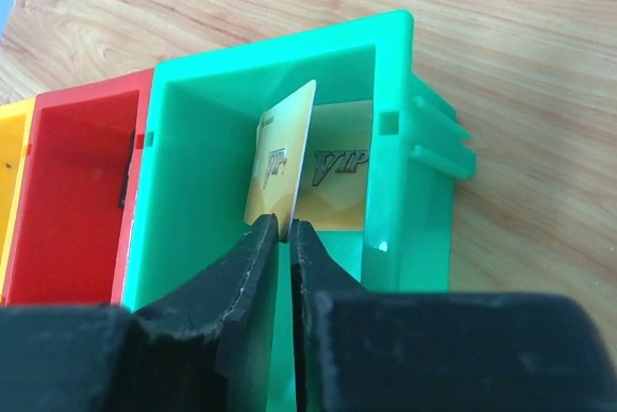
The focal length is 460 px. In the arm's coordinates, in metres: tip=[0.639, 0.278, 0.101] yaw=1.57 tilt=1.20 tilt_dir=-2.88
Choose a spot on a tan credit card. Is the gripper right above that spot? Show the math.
Tan credit card: pixel (282, 127)
Going straight down, the gripper lands at: (357, 239)
Gap right in the picture ≈ -0.011 m
Gap up in the picture ≈ 0.041 m
Picture right, in the arm's axes = (cos(yaw), sin(yaw)) = (cos(1.57), sin(1.57)) = (0.001, 1.000)
Picture up, in the arm's axes = (-sin(yaw), cos(yaw)) = (-1.000, 0.001)
Move = gap right × picture right + gap up × picture up = -0.011 × (0.001, 1.000) + 0.041 × (-1.000, 0.001) = (-0.041, -0.011) m
Target = tip + move = (0.639, 0.278) + (-0.041, -0.011) = (0.598, 0.267) m
Distance to move = √((-0.041)² + (-0.011)²) = 0.042 m
Lined up (within 0.02 m)? 0.042 ≥ 0.02, so no
